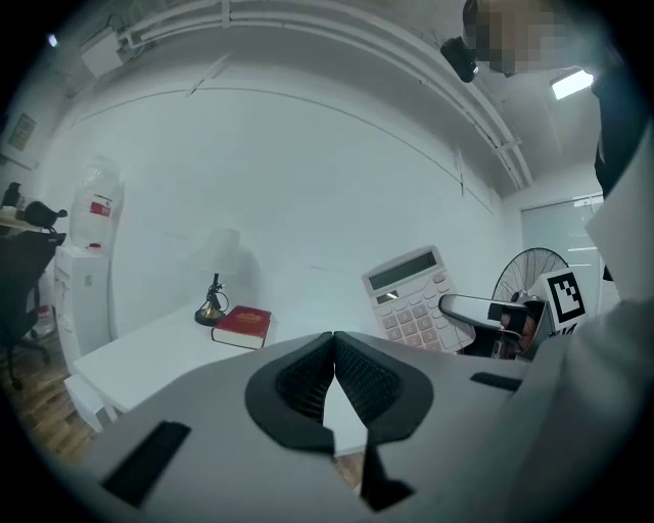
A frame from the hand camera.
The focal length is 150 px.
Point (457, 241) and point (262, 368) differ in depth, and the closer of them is point (262, 368).
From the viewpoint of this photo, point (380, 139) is 0.93 m away.
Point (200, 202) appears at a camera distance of 0.61 m.
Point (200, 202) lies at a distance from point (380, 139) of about 1.22 m.
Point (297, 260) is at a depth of 0.74 m.
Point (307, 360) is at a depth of 0.07 m.
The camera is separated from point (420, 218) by 0.99 m.
